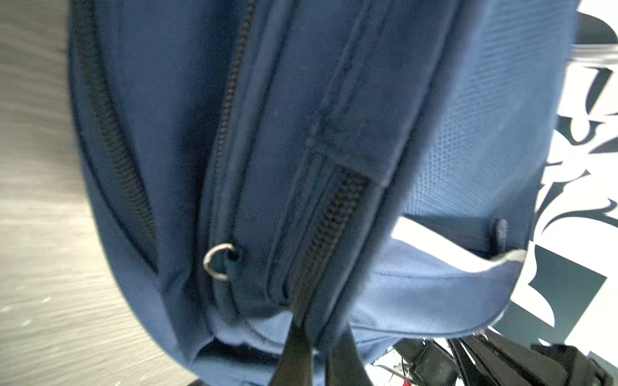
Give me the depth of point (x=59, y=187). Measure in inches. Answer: I'd say 3.4 inches.
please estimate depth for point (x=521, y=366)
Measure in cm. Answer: Roughly 15.2 centimeters.
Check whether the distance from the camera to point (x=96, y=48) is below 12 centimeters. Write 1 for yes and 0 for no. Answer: 1
